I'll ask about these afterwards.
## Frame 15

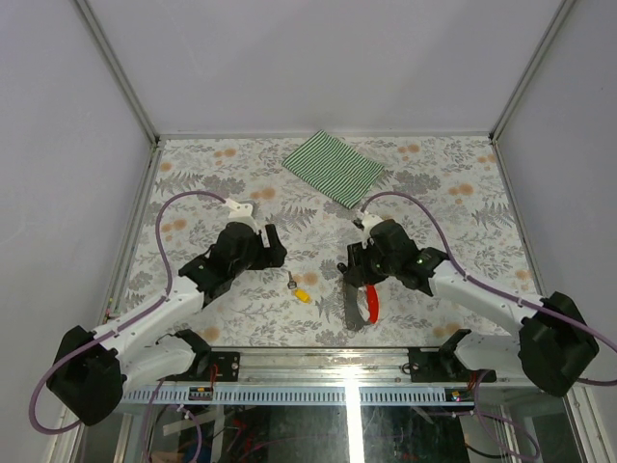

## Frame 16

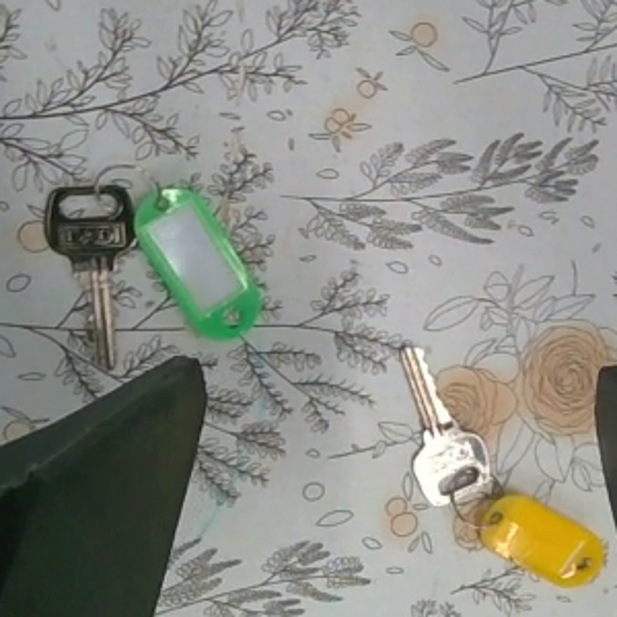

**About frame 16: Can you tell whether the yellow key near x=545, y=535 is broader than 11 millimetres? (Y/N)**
Y

